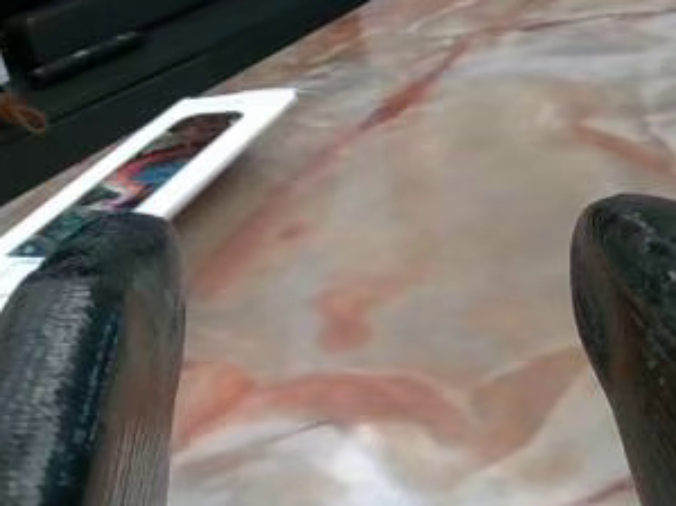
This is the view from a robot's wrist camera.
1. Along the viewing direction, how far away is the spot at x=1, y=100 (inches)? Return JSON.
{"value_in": 42.9}
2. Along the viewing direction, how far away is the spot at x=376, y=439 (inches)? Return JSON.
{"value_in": 9.7}
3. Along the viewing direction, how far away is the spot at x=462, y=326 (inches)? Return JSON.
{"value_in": 11.3}
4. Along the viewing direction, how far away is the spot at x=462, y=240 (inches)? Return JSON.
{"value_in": 13.2}
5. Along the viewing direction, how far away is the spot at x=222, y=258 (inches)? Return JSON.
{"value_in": 14.2}
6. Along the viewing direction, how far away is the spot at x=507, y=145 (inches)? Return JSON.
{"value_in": 15.8}
